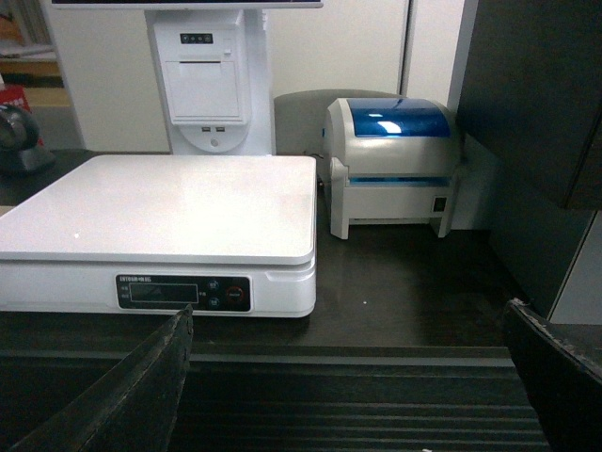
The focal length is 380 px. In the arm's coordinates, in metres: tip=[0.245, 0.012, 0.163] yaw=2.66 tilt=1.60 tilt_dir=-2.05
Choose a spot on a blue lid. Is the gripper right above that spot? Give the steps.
Blue lid: pixel (395, 165)
Spot straight below the gripper: below the picture
Error right in the picture ~ 0.101 m
Error up in the picture ~ 0.395 m
Picture right, in the arm's axes = (cos(yaw), sin(yaw)) = (cos(2.66), sin(2.66)) = (-0.886, 0.463)
Picture up, in the arm's axes = (-sin(yaw), cos(yaw)) = (-0.463, -0.886)
Move = error right * picture right + error up * picture up = 0.101 * (-0.886, 0.463) + 0.395 * (-0.463, -0.886) = (-0.272, -0.303) m
Goal = tip + move = (0.245, 0.012) + (-0.272, -0.303) = (-0.027, -0.291) m
Length of the move = sqrt((-0.272)**2 + (-0.303)**2) = 0.407 m
Lined up (within 0.02 m)? 0.407 >= 0.02, so no
